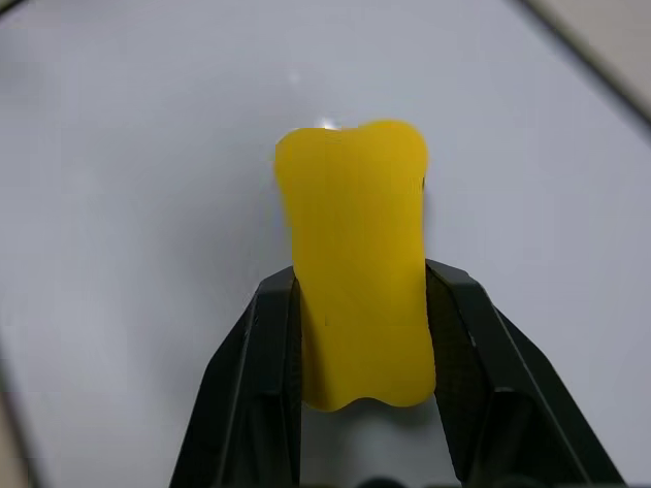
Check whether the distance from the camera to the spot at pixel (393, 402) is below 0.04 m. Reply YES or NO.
NO
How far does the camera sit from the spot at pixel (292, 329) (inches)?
2.9
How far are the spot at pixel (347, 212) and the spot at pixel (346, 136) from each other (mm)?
18
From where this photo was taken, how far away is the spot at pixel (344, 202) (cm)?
9.3
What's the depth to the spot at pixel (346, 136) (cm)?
9.6
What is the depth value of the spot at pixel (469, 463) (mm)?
69
